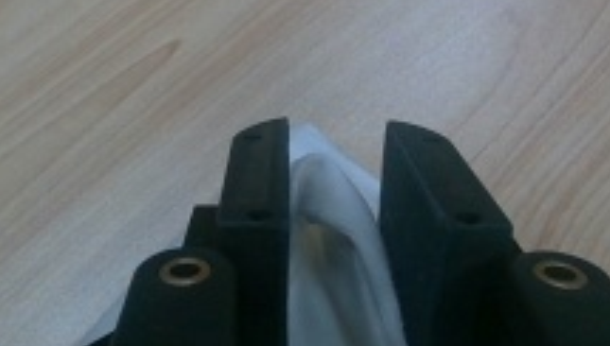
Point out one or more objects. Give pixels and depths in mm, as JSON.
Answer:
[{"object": "cloth", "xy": [336, 262], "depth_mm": 124}]

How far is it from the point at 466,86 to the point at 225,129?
0.209 feet

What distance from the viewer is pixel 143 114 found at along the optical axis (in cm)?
16.6

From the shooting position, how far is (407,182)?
9.3 cm

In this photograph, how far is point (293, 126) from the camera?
161mm

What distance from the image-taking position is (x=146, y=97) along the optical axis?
6.61 inches

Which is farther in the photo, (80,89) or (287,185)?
(80,89)

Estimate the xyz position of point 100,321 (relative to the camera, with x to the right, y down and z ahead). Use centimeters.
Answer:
(-4.8, 3.5, 14.4)

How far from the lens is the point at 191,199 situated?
156mm

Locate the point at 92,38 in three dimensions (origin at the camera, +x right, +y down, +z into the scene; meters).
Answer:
(-0.063, -0.040, 0.176)

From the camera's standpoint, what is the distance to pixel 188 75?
0.555 feet

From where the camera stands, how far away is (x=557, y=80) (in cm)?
15.9

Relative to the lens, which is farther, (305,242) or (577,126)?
(577,126)

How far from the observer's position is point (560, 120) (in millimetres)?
155

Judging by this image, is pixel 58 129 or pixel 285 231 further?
pixel 58 129

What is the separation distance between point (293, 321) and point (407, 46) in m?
0.083

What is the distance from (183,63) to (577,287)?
0.127m
